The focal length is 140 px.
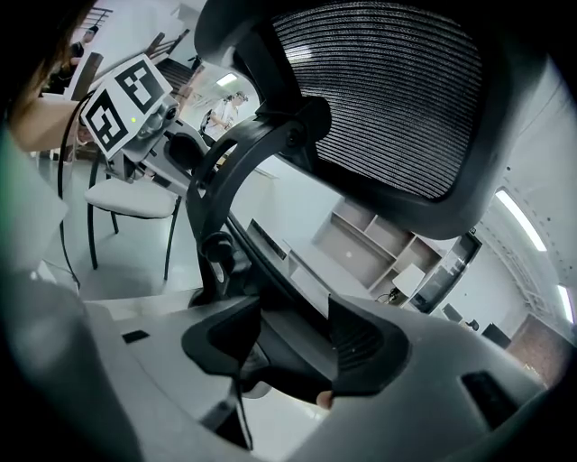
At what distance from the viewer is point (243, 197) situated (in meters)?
1.350

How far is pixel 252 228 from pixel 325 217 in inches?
38.64

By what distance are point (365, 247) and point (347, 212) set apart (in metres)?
0.324

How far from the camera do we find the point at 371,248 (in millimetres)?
976

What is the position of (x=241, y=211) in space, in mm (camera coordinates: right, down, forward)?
(-539, -197, 1411)

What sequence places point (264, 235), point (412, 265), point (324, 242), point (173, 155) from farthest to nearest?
point (264, 235)
point (324, 242)
point (412, 265)
point (173, 155)

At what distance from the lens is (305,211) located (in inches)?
49.03

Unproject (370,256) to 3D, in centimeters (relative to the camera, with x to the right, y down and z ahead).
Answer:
(62.3, 21.2, 98.1)

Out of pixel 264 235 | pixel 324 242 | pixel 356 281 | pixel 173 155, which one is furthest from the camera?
pixel 264 235

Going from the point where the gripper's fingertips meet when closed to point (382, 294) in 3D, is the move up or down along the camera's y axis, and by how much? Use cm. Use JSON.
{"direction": "down", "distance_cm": 42.3}

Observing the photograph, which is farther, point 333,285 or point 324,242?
point 324,242

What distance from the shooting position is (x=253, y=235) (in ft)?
5.220

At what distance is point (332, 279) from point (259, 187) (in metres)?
1.107

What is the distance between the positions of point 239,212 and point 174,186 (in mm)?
1324

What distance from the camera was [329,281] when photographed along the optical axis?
781 millimetres

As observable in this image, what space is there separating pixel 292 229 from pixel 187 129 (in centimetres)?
120.4

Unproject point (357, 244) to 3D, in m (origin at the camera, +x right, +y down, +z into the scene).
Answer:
(0.543, 0.124, 1.051)

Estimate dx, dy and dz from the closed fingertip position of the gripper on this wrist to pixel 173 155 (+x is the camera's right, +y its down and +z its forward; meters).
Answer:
(-0.171, -0.166, 0.047)

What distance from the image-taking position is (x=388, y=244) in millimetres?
882

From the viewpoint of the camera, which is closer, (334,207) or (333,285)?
(333,285)

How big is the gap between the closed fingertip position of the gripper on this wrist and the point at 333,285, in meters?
0.766

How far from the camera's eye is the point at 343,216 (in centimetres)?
110.9

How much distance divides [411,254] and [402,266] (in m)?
0.112

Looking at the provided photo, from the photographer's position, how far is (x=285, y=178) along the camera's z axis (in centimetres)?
140.3

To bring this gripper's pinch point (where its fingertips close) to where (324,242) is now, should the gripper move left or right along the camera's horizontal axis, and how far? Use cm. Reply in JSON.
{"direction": "right", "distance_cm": 30.3}

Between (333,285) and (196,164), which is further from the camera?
(333,285)

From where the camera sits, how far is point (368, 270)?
0.977 m
